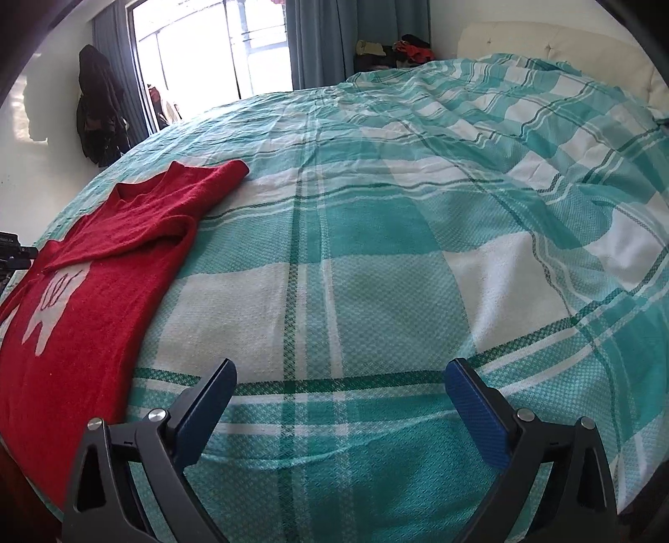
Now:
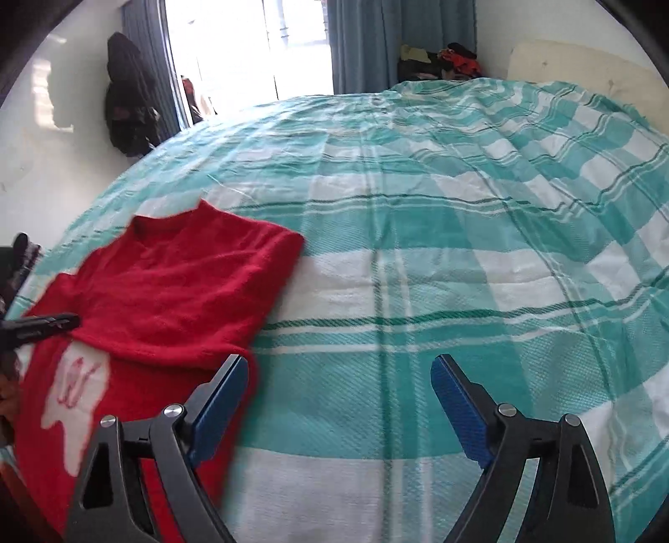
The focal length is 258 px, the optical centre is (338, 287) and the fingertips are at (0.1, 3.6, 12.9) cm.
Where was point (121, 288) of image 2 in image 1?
[106, 225]
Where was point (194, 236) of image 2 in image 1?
[167, 186]
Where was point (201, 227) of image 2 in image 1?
[173, 179]
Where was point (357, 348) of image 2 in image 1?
[279, 211]
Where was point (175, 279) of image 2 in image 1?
[150, 208]
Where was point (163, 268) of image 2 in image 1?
[141, 206]
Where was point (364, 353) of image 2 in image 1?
[283, 212]
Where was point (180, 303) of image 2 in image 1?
[153, 217]
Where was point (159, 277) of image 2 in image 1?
[138, 210]
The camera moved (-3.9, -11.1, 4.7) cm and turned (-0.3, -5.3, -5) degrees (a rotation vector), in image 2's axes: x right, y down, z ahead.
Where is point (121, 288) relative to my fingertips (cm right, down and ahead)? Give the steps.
In image 1: (106, 225)
Lens distortion: too large to triangulate
Depth by eye ≈ 21.1 cm
Right of the camera ≈ -24.0 cm
Down from the camera ≈ 0.1 cm
Offset = (right, down, depth) − fingertips = (-24.0, 0.1, 21.1) − (0.1, 3.6, 12.9) = (-24.1, -3.5, 8.2) cm
Between the fingers? no
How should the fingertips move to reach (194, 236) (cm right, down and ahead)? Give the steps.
In image 1: (167, 186)
Lens distortion: too large to triangulate
Depth by eye ≈ 26.5 cm
Right of the camera ≈ -16.9 cm
Down from the camera ≈ -6.0 cm
Offset = (right, down, depth) − fingertips = (-16.9, -6.0, 26.5) − (0.1, 3.6, 12.9) = (-17.0, -9.6, 13.6) cm
Between the fingers? no
